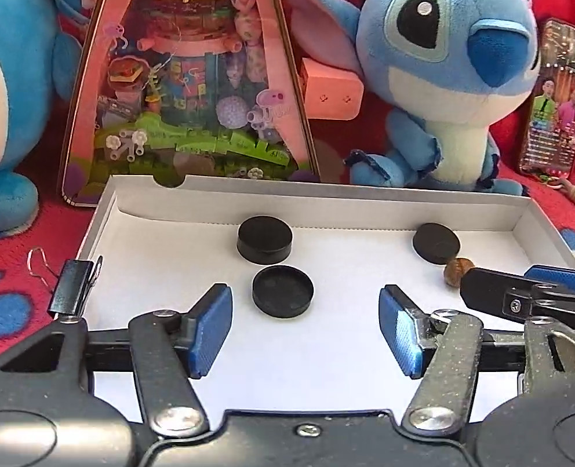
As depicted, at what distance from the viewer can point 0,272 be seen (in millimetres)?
218

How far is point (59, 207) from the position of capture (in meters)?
0.269

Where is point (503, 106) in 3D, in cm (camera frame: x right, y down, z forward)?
(14.8, -8.5, 26.2)

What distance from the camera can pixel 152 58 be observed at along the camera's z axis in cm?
23.3

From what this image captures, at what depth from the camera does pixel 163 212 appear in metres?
0.266

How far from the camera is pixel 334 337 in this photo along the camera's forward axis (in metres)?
0.224

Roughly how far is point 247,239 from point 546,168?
0.326 metres

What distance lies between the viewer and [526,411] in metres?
0.058

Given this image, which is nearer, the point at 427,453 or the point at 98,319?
the point at 427,453

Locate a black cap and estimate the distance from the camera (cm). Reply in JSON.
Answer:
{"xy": [283, 291], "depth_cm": 23.6}

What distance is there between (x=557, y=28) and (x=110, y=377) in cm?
46.2

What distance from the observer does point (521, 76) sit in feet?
0.797

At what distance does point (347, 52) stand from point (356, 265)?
14.2cm

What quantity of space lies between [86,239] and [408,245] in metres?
0.200

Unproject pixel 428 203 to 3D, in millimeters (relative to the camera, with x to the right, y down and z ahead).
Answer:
(95, -19, 282)

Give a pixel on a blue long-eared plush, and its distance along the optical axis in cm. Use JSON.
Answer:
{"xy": [444, 55], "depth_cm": 23.2}

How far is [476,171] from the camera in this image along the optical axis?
295 mm

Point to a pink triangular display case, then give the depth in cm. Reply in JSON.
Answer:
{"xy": [189, 55], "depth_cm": 23.4}

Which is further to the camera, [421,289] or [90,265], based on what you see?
[421,289]

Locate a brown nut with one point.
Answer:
[459,271]

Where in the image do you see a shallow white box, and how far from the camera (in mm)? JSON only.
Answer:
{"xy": [311, 194], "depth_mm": 271}

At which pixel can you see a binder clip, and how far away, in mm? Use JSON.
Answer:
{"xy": [76, 287], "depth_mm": 182}

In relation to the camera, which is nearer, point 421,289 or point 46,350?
point 46,350
